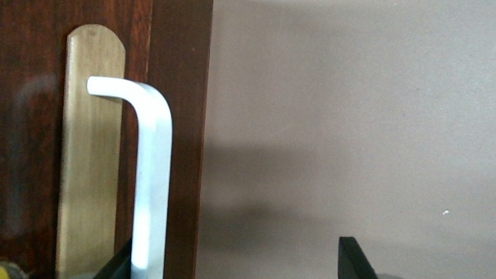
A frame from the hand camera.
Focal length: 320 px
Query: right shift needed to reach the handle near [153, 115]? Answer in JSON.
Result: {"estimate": false}
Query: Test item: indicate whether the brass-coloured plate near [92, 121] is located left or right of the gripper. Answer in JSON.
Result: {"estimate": "left"}
